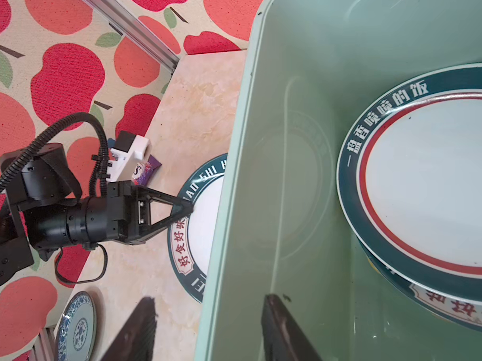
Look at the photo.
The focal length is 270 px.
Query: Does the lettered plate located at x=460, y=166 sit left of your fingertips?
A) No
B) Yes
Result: A)
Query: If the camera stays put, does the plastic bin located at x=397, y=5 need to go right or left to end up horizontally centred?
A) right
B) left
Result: B)
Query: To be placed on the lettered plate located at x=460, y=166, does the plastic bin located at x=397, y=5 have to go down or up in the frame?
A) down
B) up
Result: A)
